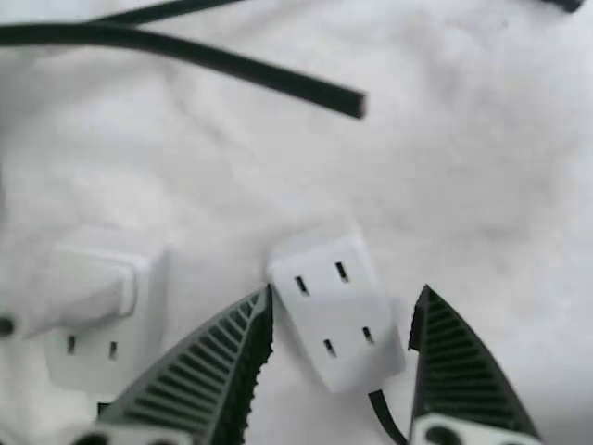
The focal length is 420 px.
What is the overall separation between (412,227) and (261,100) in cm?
5.7

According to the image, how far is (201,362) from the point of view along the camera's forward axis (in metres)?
0.09

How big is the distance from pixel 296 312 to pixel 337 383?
0.091ft

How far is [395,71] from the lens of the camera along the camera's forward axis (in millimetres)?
109

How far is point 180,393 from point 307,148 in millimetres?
68

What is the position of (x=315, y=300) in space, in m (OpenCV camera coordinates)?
(0.008, 0.024, 0.123)

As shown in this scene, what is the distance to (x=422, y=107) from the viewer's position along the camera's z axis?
112 millimetres

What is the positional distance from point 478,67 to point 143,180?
9.5 cm

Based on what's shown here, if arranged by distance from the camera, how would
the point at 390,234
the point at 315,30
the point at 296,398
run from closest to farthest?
1. the point at 315,30
2. the point at 390,234
3. the point at 296,398

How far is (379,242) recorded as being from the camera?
127 millimetres

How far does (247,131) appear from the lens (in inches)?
4.51

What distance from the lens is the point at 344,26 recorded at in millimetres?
105

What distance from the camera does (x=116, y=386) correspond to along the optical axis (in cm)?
12.7

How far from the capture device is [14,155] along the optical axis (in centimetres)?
11.8

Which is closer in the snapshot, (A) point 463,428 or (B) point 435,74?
(A) point 463,428

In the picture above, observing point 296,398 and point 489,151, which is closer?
point 489,151

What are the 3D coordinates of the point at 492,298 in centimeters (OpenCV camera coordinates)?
(6.5, 2.6, 13.4)

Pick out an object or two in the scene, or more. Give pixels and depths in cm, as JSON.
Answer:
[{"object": "white outlet socket", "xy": [337, 320], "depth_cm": 12.5}]
